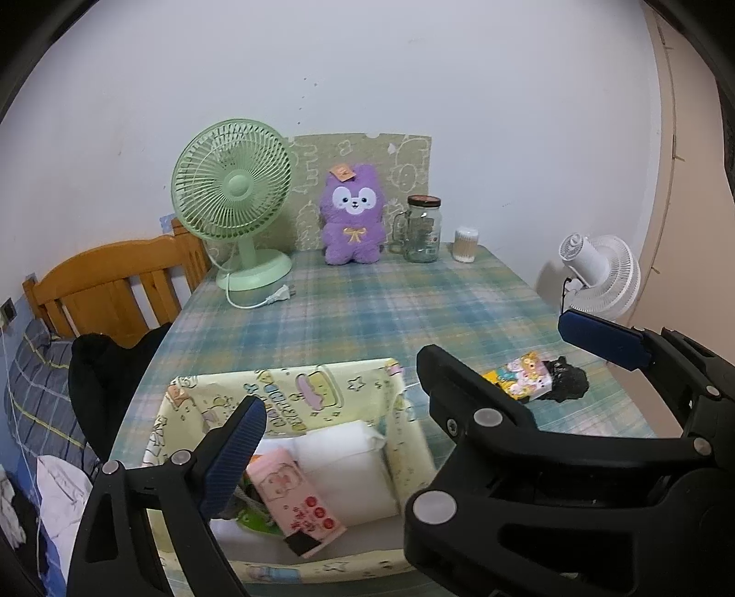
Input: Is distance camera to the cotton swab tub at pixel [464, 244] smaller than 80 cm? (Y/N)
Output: Y
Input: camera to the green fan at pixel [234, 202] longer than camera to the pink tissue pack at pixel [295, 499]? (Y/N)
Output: Y
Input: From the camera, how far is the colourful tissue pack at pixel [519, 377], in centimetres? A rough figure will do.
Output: Estimated at 28 cm.
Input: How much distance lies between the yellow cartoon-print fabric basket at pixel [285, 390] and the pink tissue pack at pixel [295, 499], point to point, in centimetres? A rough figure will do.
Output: Close to 9 cm.
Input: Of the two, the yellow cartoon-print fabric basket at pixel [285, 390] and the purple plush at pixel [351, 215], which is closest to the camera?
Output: The yellow cartoon-print fabric basket, by the look of it.
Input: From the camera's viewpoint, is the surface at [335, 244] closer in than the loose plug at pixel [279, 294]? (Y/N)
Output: N
